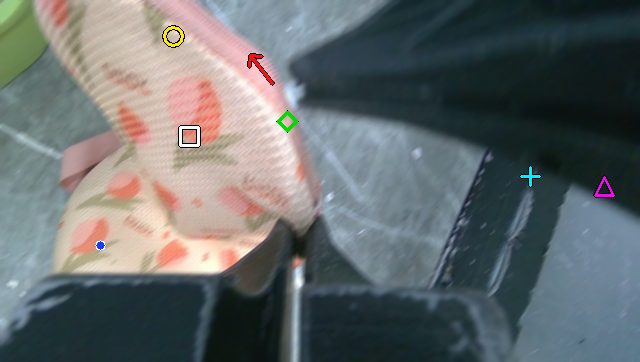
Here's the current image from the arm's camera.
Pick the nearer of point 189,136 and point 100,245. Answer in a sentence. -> The nearer one is point 189,136.
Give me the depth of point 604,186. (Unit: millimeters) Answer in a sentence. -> Point 604,186 sits about 81 mm away.
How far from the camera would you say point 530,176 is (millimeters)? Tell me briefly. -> Around 370 mm.
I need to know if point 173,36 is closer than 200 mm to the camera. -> Yes
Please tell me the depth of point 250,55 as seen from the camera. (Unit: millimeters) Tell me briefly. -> Roughly 109 mm.
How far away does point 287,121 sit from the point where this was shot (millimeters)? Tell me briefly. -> Roughly 110 mm from the viewpoint.
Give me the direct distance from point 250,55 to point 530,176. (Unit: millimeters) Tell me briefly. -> Just about 374 mm.
